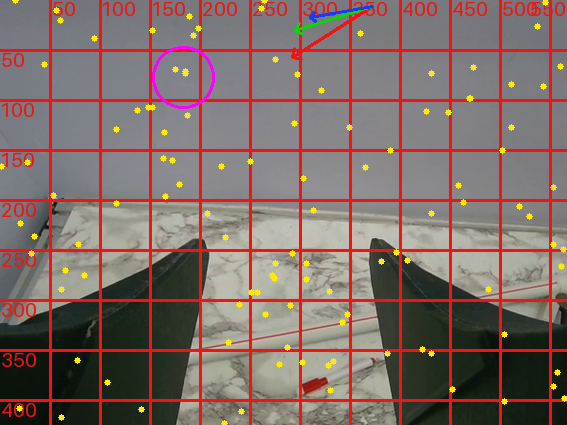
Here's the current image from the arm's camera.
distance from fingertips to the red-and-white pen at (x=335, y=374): 40.0 cm.
